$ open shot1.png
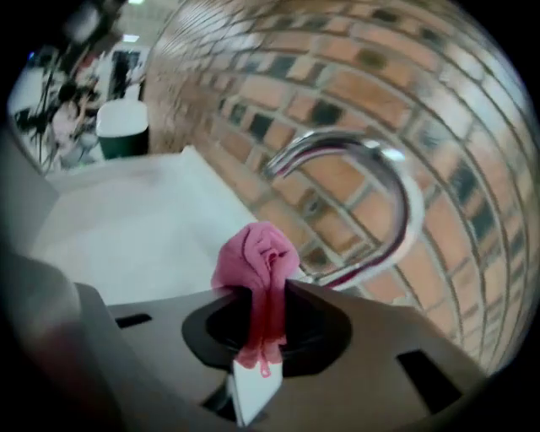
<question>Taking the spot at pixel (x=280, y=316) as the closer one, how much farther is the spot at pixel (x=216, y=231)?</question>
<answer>I'd say 16.6 centimeters.</answer>
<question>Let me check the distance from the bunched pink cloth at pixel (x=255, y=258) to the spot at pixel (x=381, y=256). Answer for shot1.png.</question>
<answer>roughly 10.9 centimeters</answer>
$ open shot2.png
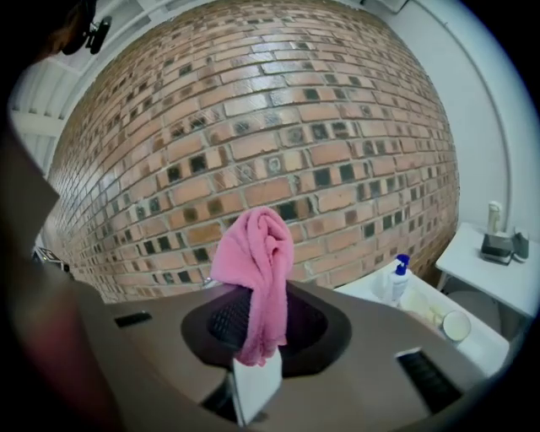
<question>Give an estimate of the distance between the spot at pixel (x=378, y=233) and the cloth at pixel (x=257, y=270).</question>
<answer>Just about 43.7 centimeters.</answer>
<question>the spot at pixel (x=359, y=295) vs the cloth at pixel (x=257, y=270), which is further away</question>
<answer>The spot at pixel (x=359, y=295), it's more distant.</answer>
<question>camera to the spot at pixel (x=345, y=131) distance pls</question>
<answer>It's 28.4 centimeters away.</answer>
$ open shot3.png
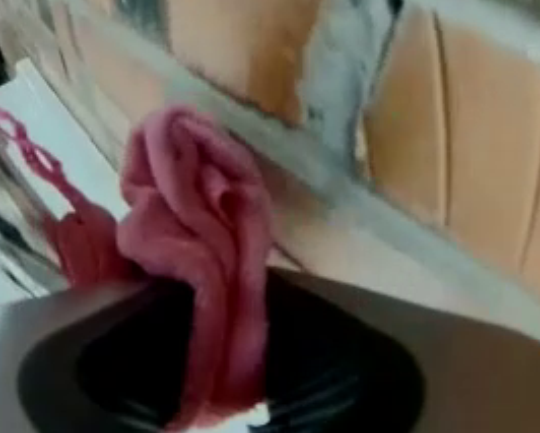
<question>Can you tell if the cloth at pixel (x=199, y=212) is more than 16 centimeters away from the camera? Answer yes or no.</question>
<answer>no</answer>
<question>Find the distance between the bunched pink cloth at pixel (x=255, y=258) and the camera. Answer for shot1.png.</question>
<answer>It's roughly 9.6 centimeters from the lens.</answer>
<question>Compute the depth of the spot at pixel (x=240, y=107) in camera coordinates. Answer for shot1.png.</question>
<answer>I'd say 21.5 centimeters.</answer>
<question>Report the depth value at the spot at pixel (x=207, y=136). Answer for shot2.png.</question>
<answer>Looks like 27.6 centimeters.</answer>
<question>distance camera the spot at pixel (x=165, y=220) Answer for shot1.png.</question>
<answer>Its depth is about 22.2 centimeters.</answer>
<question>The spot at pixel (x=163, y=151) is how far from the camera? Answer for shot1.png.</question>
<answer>That's 62.3 centimeters.</answer>
